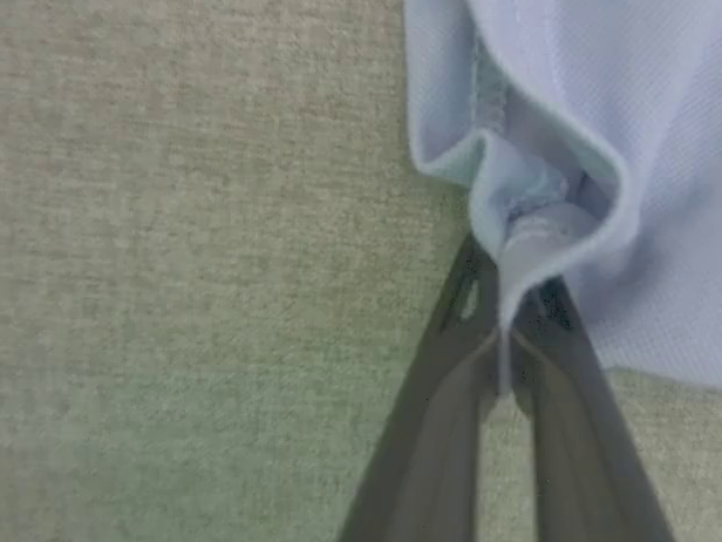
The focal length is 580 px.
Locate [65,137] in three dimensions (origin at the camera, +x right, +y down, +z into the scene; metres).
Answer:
(-0.049, -0.023, 0.107)

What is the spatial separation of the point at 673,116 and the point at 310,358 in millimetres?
80

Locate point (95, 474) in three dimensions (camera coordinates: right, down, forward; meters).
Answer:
(-0.046, 0.036, 0.118)

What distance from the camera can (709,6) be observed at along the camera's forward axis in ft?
0.298

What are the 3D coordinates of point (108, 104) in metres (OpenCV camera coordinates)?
(-0.042, -0.029, 0.106)

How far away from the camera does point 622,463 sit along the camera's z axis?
0.061m

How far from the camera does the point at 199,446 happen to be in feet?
0.381

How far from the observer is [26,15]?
105 millimetres

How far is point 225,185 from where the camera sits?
10.7cm

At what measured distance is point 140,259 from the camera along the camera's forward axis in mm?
109

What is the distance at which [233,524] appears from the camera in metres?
0.120

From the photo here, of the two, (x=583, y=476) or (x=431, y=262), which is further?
(x=431, y=262)

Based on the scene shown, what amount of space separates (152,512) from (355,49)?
3.61 inches

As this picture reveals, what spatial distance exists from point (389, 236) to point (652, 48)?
0.192ft

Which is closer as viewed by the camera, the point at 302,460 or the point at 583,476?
the point at 583,476

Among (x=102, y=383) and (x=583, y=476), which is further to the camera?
(x=102, y=383)

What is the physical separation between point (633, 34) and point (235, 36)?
0.070 meters

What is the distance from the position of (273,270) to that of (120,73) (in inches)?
1.66

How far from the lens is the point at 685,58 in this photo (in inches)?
3.64

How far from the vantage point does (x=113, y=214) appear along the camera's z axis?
0.108m

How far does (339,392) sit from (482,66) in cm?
6.5
